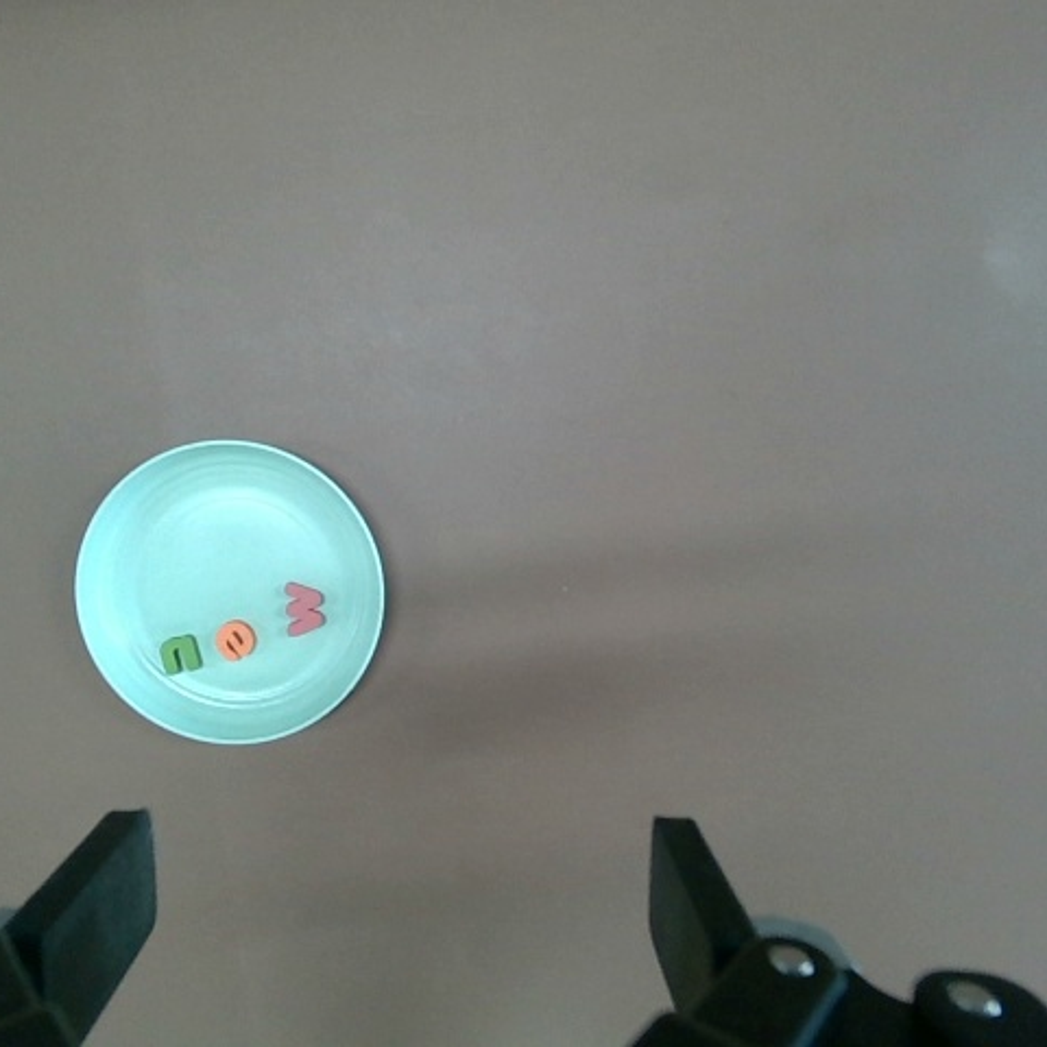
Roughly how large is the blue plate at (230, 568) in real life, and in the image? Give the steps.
Physical size ≈ 19.8 cm
Opposite edges: (77, 592), (382, 592)
Apparent size = 382 - 77 = 305 px
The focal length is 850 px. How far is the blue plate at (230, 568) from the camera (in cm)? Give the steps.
Distance = focal length · physical size / apparent size = 850 · 19.8 / 305 = 55.2 cm
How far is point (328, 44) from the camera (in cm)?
53.0
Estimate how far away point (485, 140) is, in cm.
53.6
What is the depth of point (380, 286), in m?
0.55
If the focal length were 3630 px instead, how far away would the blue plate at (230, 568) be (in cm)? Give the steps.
Distance = focal length · physical size / apparent size = 3630 · 19.8 / 305 = 235.7 cm
